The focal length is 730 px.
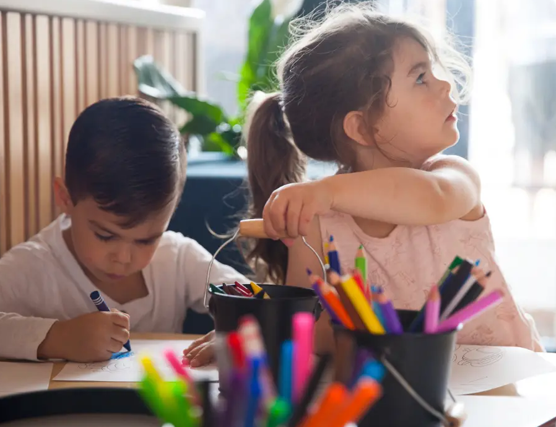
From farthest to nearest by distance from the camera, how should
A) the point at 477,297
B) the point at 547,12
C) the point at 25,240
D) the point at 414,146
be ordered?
the point at 547,12, the point at 25,240, the point at 414,146, the point at 477,297

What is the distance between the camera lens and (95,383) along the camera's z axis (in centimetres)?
75

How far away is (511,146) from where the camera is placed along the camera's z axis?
2.41 meters

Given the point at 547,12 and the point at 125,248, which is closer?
the point at 125,248

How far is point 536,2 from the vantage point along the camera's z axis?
2321 millimetres

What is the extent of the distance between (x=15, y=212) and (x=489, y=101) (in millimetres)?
1668

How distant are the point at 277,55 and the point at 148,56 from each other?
1.56 ft

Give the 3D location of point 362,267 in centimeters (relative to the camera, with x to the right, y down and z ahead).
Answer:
(7, 5, 64)

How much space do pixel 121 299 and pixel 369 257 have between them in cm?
41

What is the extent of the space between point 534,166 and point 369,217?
1.66m

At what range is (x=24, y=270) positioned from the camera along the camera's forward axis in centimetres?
111

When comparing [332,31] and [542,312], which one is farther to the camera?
[542,312]

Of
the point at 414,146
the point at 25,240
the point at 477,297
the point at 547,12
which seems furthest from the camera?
the point at 547,12

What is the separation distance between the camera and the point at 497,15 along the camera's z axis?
2.35 meters

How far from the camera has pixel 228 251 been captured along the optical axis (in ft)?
4.84

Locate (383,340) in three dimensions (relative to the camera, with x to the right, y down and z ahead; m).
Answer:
(0.08, 0.09, 0.54)

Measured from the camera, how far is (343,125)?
1.07 metres

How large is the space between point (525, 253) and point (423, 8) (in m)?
0.88

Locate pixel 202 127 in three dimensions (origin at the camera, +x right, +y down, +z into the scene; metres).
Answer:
(-0.18, -0.21, 1.80)

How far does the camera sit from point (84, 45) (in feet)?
4.64

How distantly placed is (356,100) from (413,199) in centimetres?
21

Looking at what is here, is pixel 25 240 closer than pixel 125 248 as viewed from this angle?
No

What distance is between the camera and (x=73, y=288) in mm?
1146
